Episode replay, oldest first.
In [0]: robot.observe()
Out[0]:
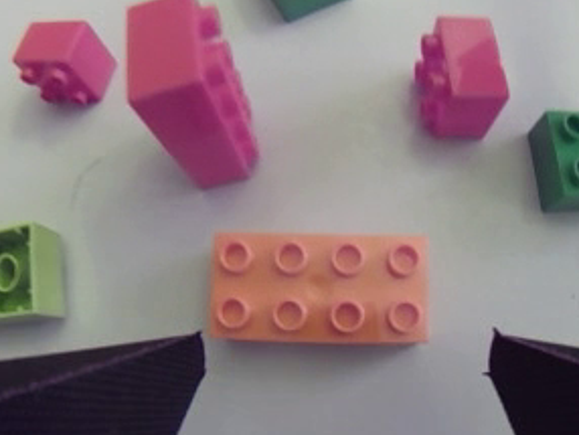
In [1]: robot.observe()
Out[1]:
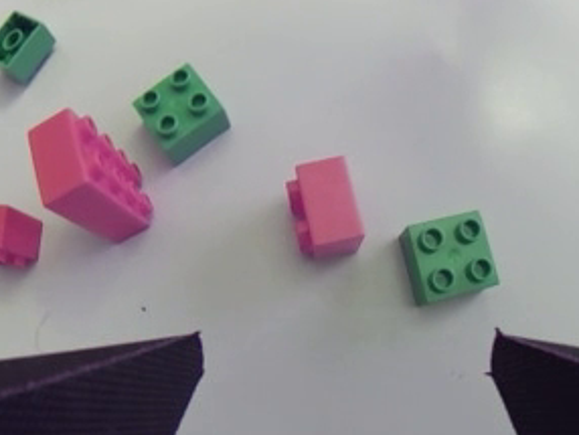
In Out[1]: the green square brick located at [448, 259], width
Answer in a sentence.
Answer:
I'd estimate 3.3 centimeters.
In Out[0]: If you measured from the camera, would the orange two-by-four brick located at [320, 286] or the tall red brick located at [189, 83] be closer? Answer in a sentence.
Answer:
That would be the tall red brick.
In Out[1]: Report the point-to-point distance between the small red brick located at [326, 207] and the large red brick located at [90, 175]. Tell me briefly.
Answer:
Approximately 8.3 centimeters.
